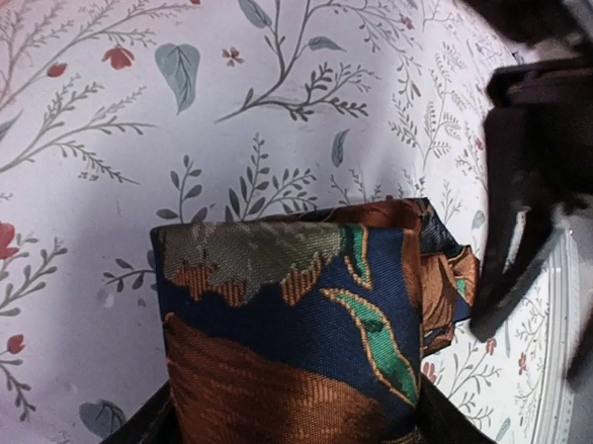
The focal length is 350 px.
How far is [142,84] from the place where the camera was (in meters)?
0.112

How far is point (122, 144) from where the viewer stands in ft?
0.341

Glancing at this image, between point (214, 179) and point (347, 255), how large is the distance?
0.073m

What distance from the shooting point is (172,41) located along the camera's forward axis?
0.122m

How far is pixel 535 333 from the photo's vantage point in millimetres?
240

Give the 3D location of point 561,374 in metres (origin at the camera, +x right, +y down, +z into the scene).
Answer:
(0.278, 0.164, 0.266)

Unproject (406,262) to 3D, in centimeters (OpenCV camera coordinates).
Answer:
(2.3, 0.8, 6.8)

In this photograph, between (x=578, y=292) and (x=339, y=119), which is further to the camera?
(x=578, y=292)

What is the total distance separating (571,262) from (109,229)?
479 millimetres

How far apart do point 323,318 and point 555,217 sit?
0.114m

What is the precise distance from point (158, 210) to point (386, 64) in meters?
0.170

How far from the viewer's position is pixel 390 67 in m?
0.202

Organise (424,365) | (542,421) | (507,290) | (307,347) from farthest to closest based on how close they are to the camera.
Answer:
(542,421) → (424,365) → (507,290) → (307,347)

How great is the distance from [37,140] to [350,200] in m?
0.127

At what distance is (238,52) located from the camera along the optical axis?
0.457ft

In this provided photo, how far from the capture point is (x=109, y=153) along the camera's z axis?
10.1cm

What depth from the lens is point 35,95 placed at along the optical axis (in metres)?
0.089

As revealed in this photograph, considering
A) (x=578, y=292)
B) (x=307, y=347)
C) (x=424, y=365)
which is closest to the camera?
(x=307, y=347)

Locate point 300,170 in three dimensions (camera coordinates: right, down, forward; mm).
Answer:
(1, -21, 141)

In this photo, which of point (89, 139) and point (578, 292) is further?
point (578, 292)

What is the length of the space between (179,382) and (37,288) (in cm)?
5.4

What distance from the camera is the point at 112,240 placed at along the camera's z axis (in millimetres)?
96
